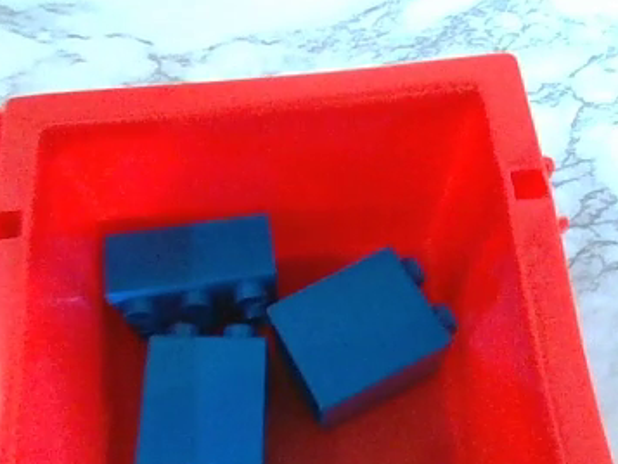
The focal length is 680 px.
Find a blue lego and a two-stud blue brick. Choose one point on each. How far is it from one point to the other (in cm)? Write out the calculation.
Blue lego: pixel (360, 333), depth ~ 17.8 cm
Two-stud blue brick: pixel (203, 407), depth ~ 17.3 cm
Offset across the image ~ 4.5 cm
Depth offset = 17.8 - 17.3 = 0.5 cm
Straight-line distance = sqrt(offset across the image**2 + depth offset**2) = sqrt(4.5**2 + 0.5**2) = 4.5 cm
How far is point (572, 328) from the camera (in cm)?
12.9
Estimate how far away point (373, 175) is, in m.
0.18
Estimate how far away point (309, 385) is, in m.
0.17
